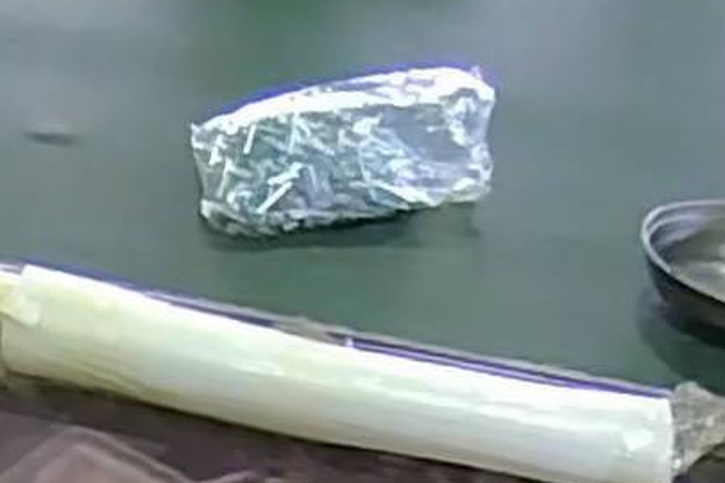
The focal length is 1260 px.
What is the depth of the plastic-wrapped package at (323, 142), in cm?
109.9
